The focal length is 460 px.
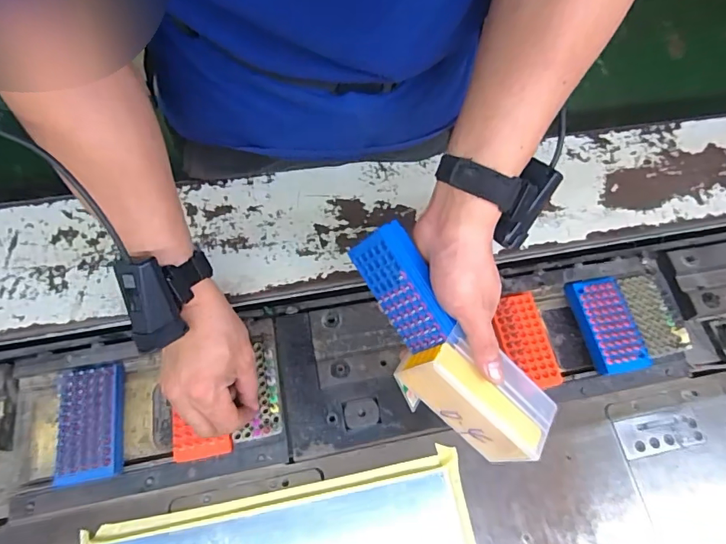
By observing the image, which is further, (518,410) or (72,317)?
(72,317)

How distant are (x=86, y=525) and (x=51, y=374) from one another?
0.168 metres

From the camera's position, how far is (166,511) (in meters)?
0.459

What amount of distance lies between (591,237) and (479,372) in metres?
0.286

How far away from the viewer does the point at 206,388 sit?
400mm

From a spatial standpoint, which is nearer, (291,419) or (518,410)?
(518,410)

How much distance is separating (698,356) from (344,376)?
1.442ft

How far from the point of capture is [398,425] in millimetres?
500

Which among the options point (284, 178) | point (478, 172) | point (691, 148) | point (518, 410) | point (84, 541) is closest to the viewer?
point (478, 172)

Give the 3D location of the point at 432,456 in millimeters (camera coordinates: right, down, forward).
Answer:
(74, 197, 493)

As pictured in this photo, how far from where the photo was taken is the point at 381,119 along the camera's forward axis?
1.402ft

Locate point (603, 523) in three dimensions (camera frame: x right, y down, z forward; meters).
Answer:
(0.246, 0.257, 0.468)

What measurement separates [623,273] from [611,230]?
0.070 m

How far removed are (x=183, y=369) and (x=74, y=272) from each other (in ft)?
0.665

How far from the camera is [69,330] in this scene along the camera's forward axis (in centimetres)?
48.3

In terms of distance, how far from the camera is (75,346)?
52.7 centimetres

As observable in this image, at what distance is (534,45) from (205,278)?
32.2 cm

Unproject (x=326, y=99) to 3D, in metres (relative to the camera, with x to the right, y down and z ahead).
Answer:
(-0.030, -0.146, 0.396)

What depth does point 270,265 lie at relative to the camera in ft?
1.707

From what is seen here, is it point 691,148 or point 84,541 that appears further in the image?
point 691,148

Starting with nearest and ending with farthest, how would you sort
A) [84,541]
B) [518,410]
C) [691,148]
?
1. [518,410]
2. [84,541]
3. [691,148]

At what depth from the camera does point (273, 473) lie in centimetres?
47.9

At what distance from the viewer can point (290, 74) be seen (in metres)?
0.365
